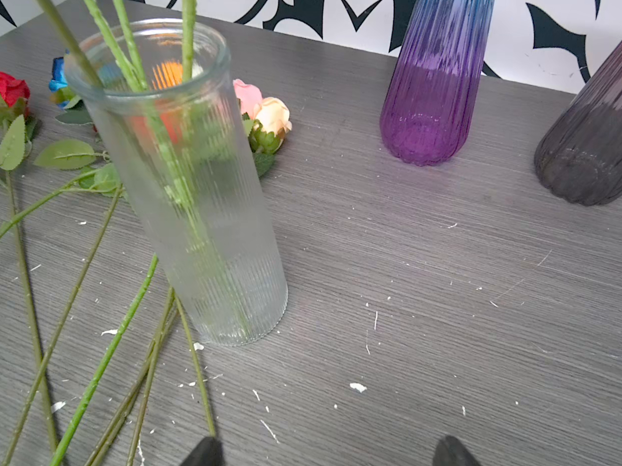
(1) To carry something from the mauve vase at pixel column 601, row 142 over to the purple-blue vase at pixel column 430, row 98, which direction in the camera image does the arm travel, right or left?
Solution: left
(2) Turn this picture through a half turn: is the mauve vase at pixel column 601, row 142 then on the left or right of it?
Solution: left
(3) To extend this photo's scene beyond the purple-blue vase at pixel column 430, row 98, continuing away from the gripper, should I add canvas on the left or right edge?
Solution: right
